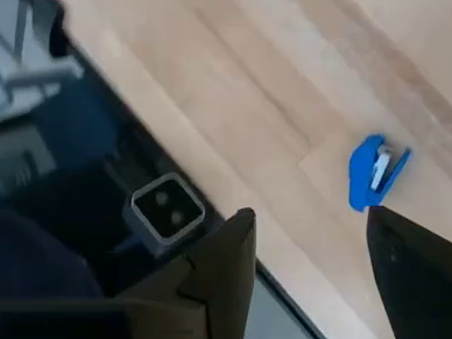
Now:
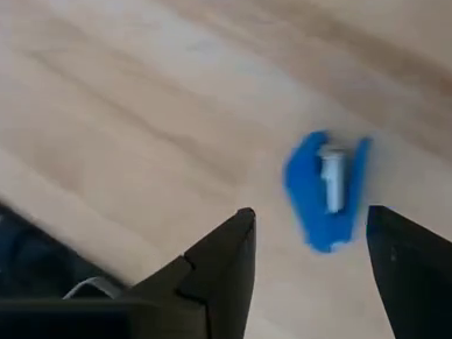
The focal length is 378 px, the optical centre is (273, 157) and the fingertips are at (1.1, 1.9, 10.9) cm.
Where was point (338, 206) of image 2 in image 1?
[377, 186]
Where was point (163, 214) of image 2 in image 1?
[247, 148]
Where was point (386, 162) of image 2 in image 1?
[416, 168]
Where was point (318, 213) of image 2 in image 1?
[363, 187]
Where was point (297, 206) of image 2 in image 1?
[350, 178]
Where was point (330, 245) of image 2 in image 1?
[363, 208]
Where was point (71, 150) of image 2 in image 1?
[195, 82]
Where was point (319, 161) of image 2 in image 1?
[377, 154]
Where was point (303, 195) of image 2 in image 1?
[357, 172]
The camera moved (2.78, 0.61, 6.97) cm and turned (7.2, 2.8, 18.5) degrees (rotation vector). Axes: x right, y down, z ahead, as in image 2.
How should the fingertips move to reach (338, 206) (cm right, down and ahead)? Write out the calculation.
Same point in image 1: (377, 186)
Lens distortion: small
Corrected for the turn = (377, 186) rotated by (-7.2, -2.8, -18.5) degrees = (370, 201)
Shift in x = 370 − 338 = 32 px
Pixels from centre = 370 − 273 = 97 px
Depth = (focal length × move right − pixels from centre × move ahead) / shift = (378 × 2.78 − 97 × 6.97) / 32 = (1050.84 − 676.09) / 32 = 374.75 / 32 = 11.7 cm
Right of the camera = (x − centre x) × depth / focal length = (338 − 273) × 11.7 / 378 = 2.0 cm
Down from the camera = (y − centre y) × depth / focal length = (206 − 157) × 11.7 / 378 = 1.5 cm
From the fingertips = (right, down, depth) − fingertips = (2.0, 1.5, 11.7) − (1.1, 1.9, 10.9) = (0.9, -0.4, 0.8) cm
Would closing now pinch that exact spot? maybe
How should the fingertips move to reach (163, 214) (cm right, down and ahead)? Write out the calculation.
Same point in image 1: (247, 148)
Lens distortion: small
Corrected for the turn = (247, 148) rotated by (-7.2, -2.8, -18.5) degrees = (235, 207)
Shift in x = 235 − 163 = 72 px
Pixels from centre = 235 − 273 = -38 px
Depth = (focal length × move right − pixels from centre × move ahead) / shift = (378 × 2.78 − (-38) × 6.97) / 72 = (1050.84 − (-264.86)) / 72 = 1315.7 / 72 = 18.3 cm
Right of the camera = (x − centre x) × depth / focal length = (163 − 273) × 18.3 / 378 = -5.3 cm
Down from the camera = (y − centre y) × depth / focal length = (214 − 157) × 18.3 / 378 = 2.8 cm
From the fingertips = (right, down, depth) − fingertips = (-5.3, 2.8, 18.3) − (1.1, 1.9, 10.9) = (-6.4, 0.9, 7.4) cm
Would closing now pinch that exact spot? no
